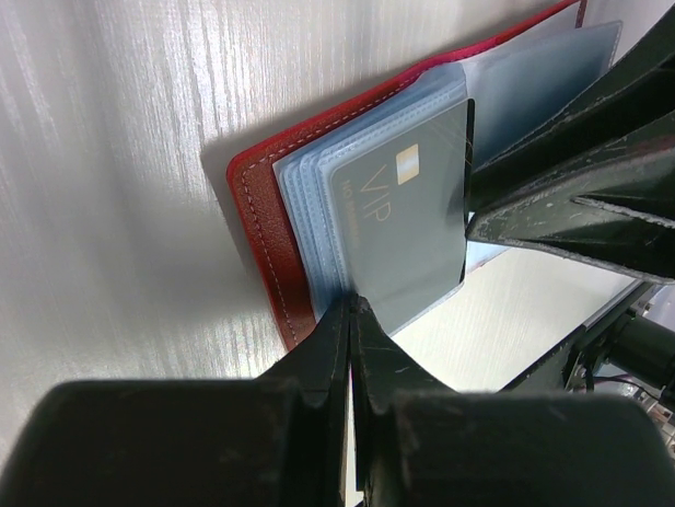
**Need depth of pixel (151, 71) from the camera. Reply in plain English.**
The depth of pixel (151, 71) is 88mm.

**What's the straight distance from pixel (466, 122) over to pixel (9, 85)? Reply in plain English.**
Between pixel (466, 122) and pixel (9, 85), the distance is 118mm.

**How much farther from the viewer is pixel (636, 58) than pixel (9, 85)? Reply in plain English.**
The distance from the camera to pixel (636, 58) minus the distance to pixel (9, 85) comes out to 64mm.

**How far is pixel (597, 162) from me, looking through this camera? Reply in plain English.**
Pixel (597, 162) has a depth from the camera of 132mm.

